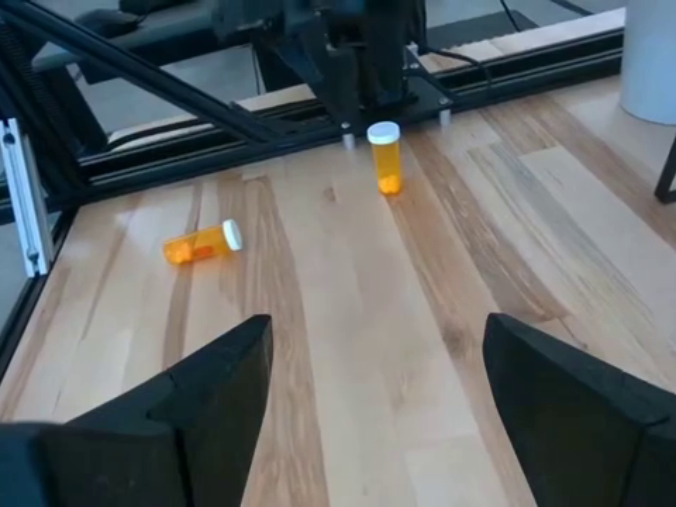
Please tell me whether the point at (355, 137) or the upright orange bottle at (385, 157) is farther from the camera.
point at (355, 137)

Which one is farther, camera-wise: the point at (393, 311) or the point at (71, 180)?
point at (71, 180)

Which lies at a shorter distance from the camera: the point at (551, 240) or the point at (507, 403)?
point at (507, 403)

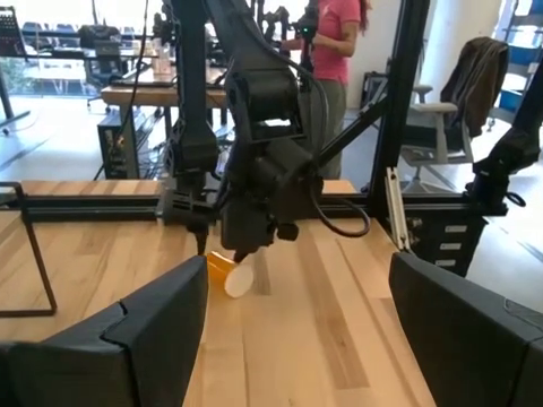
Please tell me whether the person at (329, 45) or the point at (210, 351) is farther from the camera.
person at (329, 45)

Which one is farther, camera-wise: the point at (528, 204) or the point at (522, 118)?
point at (528, 204)

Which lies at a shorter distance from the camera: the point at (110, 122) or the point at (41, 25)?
point at (110, 122)

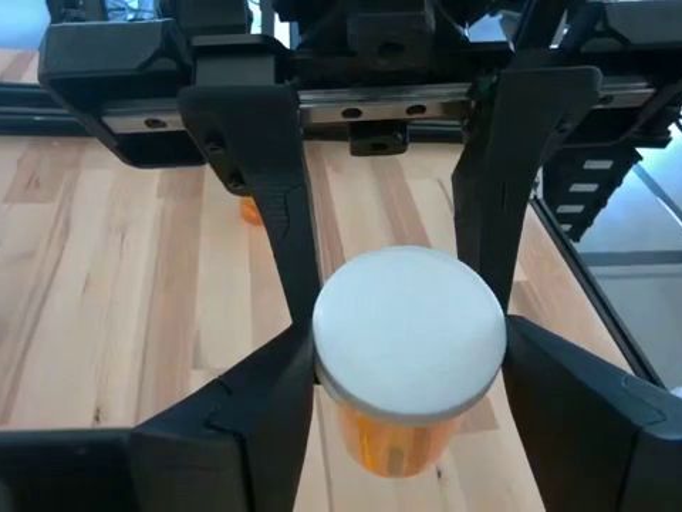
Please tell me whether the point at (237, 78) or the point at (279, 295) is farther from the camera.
point at (279, 295)

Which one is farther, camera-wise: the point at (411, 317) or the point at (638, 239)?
point at (638, 239)

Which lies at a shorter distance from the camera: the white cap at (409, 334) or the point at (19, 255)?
white cap at (409, 334)

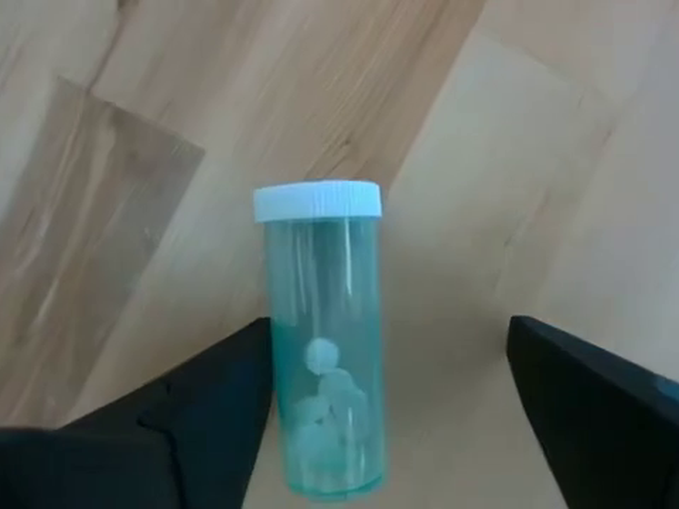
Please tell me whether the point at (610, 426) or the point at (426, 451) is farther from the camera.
point at (426, 451)

